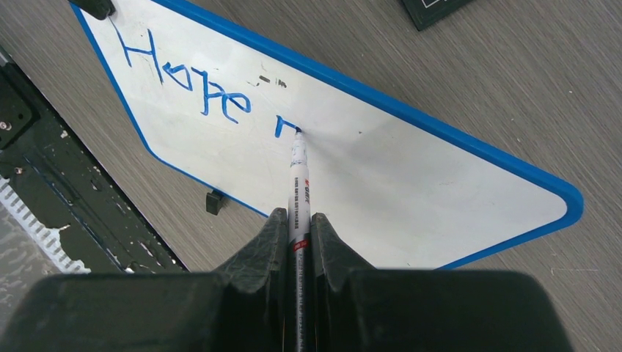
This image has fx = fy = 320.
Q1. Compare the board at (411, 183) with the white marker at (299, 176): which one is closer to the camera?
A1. Pretty sure it's the white marker.

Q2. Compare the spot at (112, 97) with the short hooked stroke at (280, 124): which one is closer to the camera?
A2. Pretty sure it's the short hooked stroke at (280, 124).

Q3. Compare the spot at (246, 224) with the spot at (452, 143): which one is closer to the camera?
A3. Pretty sure it's the spot at (452, 143).

